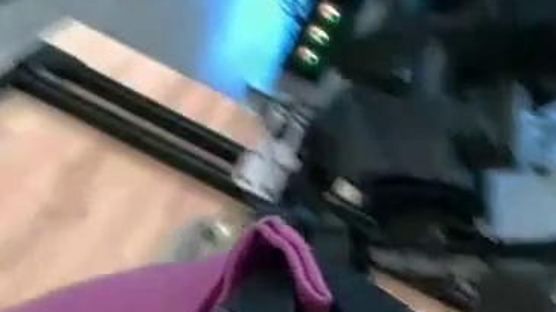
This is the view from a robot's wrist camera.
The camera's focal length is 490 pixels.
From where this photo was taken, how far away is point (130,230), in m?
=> 0.492
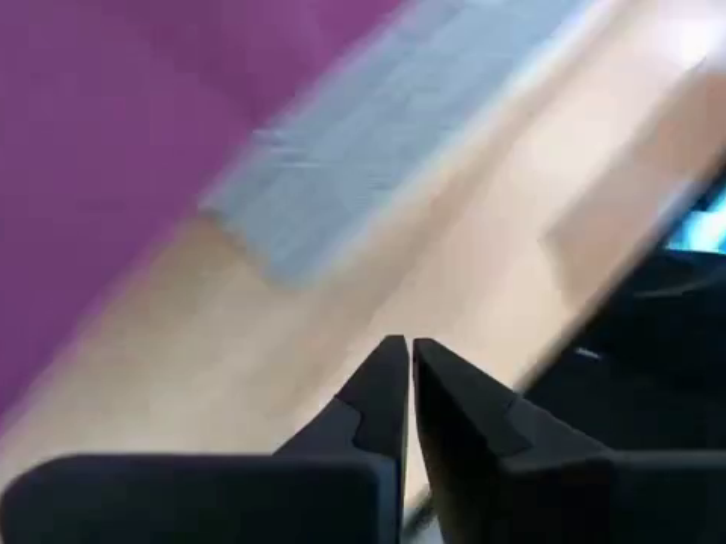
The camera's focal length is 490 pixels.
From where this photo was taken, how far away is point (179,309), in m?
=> 0.104
